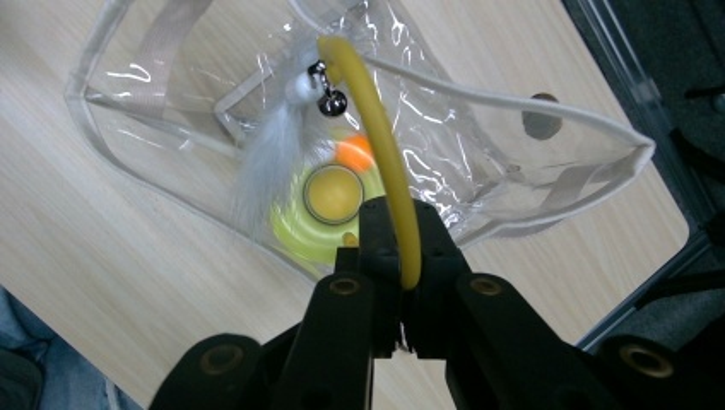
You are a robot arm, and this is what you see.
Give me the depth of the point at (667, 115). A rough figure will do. The camera is 115 cm from the point at (667, 115).
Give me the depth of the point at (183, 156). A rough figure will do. The camera is 35 cm from the point at (183, 156).
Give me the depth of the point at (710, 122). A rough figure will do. The camera is 118 cm from the point at (710, 122).
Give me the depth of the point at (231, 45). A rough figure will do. The camera is 34 cm from the point at (231, 45).
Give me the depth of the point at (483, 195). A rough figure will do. The camera is 40 cm from the point at (483, 195).
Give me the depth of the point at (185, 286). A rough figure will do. The camera is 36 cm from the point at (185, 286).
